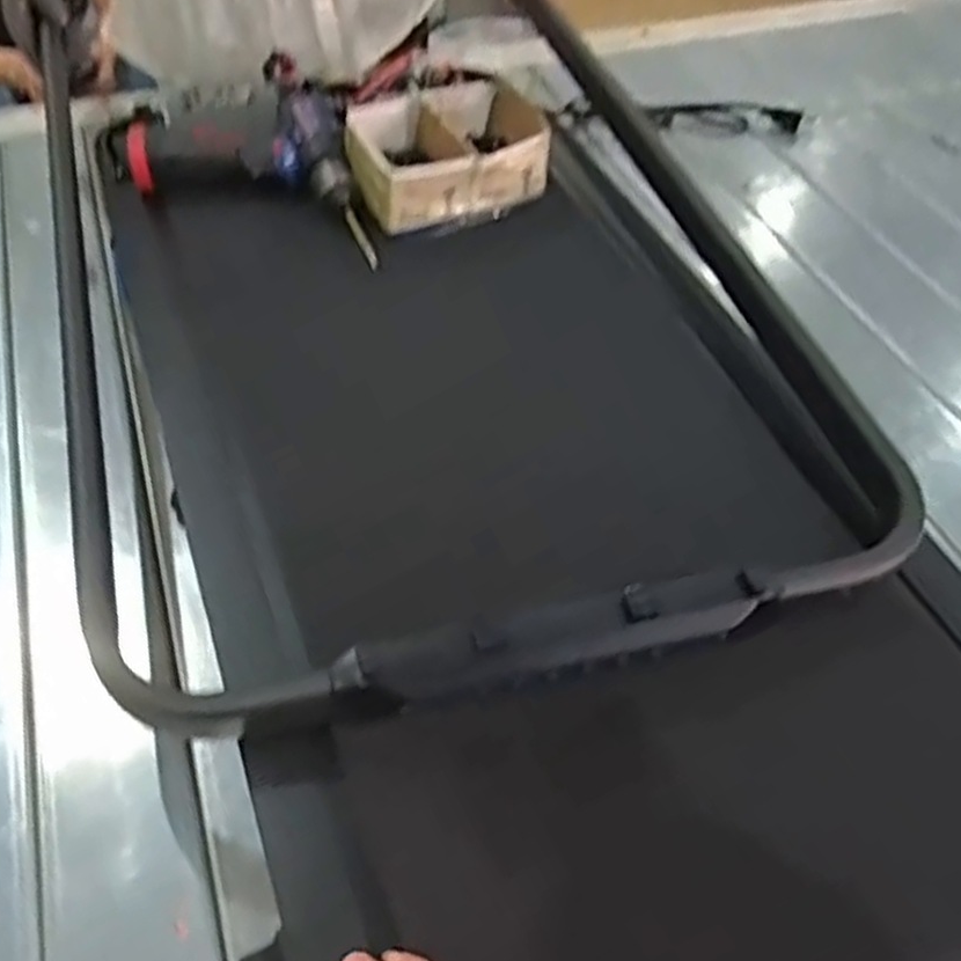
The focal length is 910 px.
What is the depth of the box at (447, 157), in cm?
88.3
